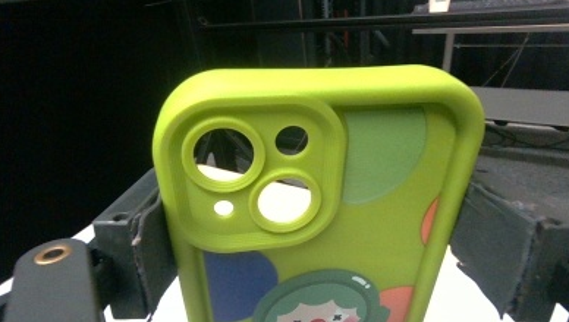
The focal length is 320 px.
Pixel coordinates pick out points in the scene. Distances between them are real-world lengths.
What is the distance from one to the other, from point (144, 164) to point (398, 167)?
4.726 feet

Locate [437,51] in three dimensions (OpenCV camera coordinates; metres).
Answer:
(0.882, -0.629, 1.829)

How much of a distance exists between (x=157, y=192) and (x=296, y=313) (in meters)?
0.05

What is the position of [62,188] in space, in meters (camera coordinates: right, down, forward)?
(-0.727, 0.089, 1.031)

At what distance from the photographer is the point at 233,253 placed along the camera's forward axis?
0.08 meters

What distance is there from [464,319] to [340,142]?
0.34 m

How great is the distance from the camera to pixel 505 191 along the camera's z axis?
75 millimetres

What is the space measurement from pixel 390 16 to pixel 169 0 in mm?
914

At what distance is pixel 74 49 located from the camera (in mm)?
1012

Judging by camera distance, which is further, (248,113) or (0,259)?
(0,259)

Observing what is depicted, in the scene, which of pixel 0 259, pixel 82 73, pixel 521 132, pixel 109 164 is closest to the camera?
pixel 0 259

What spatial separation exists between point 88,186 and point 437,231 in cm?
127.4

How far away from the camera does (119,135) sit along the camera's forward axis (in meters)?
1.21

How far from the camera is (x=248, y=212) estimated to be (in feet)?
0.25

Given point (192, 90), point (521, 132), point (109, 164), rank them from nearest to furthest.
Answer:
1. point (192, 90)
2. point (109, 164)
3. point (521, 132)

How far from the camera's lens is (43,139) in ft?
3.14

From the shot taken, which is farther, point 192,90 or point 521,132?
point 521,132

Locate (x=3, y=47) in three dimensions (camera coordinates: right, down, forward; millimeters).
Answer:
(-752, -304, 842)

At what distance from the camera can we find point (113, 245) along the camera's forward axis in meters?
0.07

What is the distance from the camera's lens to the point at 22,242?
3.109 ft

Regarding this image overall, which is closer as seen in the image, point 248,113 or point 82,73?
point 248,113

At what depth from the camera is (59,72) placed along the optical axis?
97.7 centimetres

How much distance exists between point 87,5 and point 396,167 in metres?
1.28
